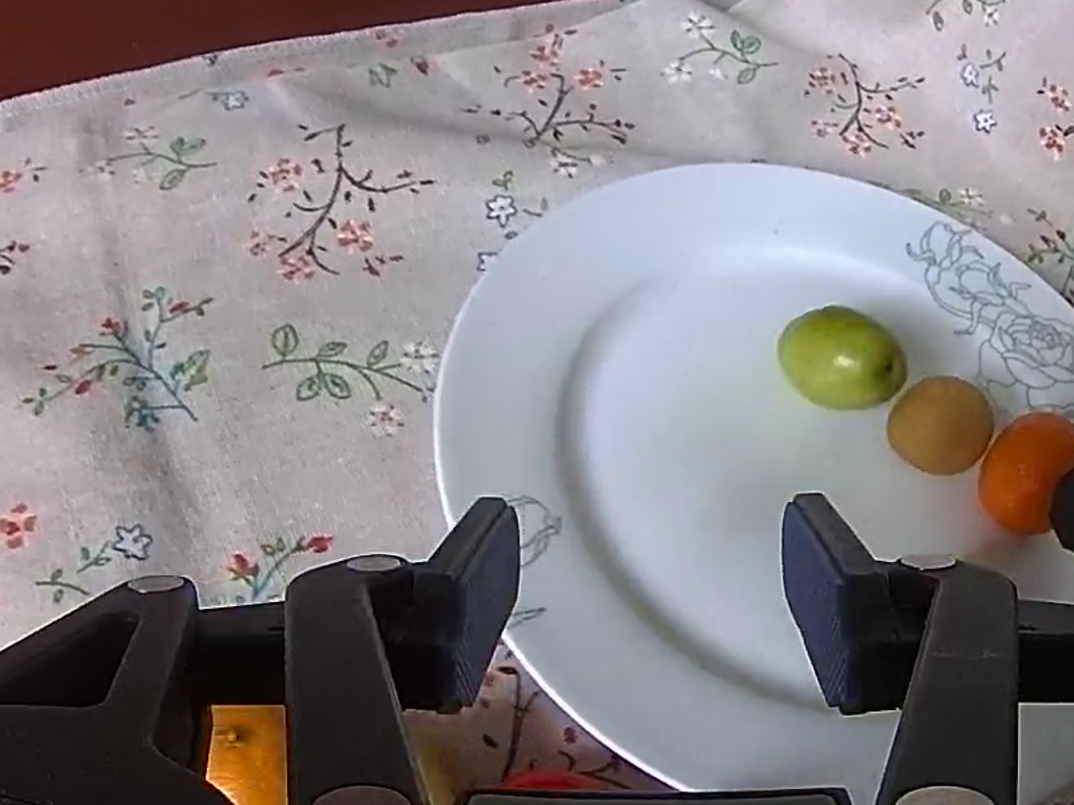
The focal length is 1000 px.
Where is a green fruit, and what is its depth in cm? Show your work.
Location: (842, 361)
Edges: (799, 316), (883, 400)
Apparent span = √((883 - 799)² + (400 - 316)²) = 119 px
Actual span ≈ 3.3 cm
Depth = focal length × actual span / apparent span = 1000 × 3.3 / 119 = 27.7 cm
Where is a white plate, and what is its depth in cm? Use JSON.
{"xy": [612, 391], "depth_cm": 25.8}
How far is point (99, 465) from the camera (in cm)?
21.2
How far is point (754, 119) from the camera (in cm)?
35.4
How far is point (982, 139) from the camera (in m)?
0.366
